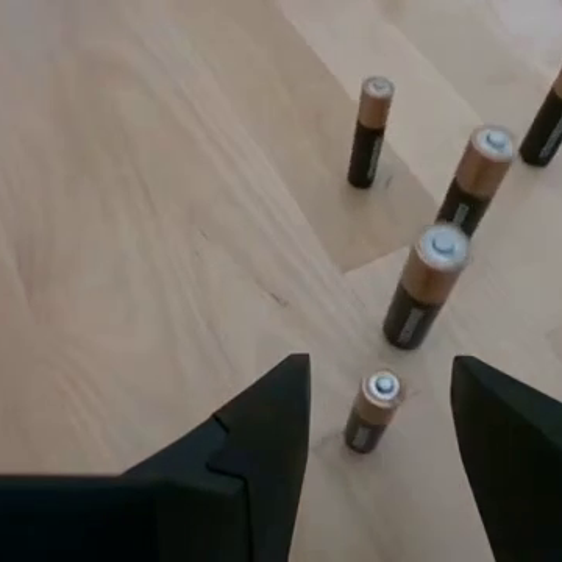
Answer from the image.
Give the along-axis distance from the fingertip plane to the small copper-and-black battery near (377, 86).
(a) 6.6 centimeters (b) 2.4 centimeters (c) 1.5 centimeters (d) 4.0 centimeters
(a)

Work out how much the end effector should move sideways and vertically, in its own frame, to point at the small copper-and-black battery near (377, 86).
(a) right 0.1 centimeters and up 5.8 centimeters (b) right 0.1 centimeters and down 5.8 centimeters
(a)

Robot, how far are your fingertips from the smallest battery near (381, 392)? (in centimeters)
0.5 centimeters

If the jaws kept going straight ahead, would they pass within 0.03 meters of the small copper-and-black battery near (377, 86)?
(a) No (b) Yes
(a)

